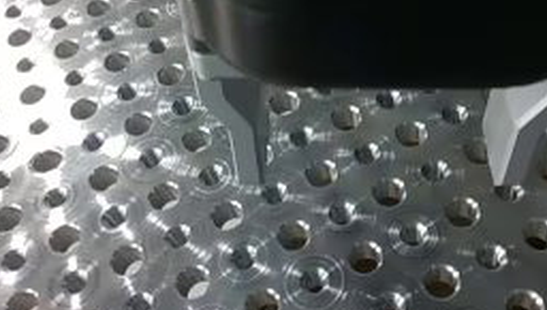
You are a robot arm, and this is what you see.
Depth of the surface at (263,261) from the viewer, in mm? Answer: approx. 172 mm
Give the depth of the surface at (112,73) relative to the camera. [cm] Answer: approx. 21.7 cm
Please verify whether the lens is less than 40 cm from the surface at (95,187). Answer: yes
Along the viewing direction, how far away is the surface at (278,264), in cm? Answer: approx. 17.0 cm
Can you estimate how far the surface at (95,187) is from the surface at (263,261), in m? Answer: approx. 0.057 m
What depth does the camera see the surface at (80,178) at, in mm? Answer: approx. 197 mm
